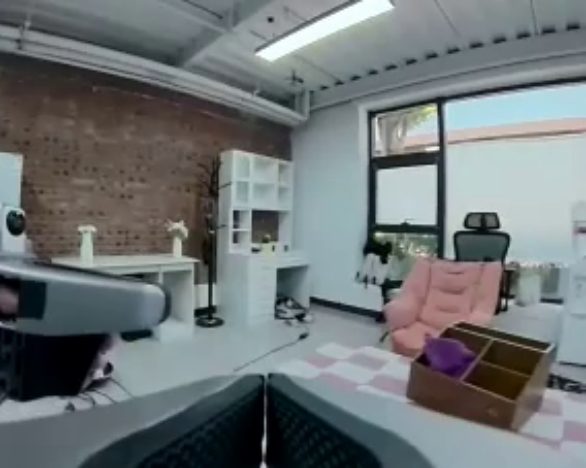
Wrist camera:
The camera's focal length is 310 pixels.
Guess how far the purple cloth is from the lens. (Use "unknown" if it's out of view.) 0.47 metres.
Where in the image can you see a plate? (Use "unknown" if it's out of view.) unknown
